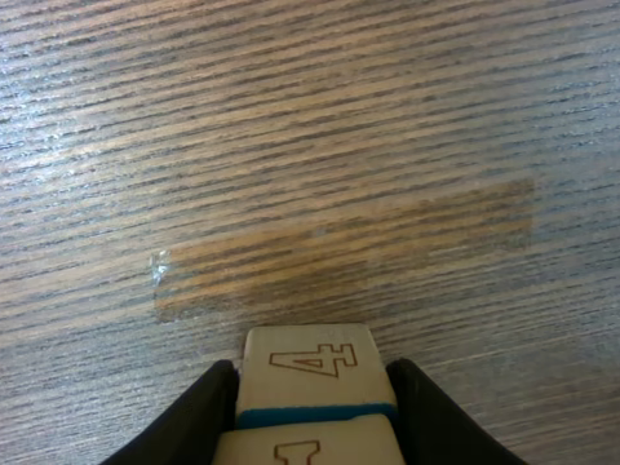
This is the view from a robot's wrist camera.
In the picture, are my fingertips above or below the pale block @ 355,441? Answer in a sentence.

In the picture, the fingertips are above the pale block @ 355,441.

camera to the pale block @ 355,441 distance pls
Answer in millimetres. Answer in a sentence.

Along the camera's viewing axis, the pale block @ 355,441 is 69 mm out.

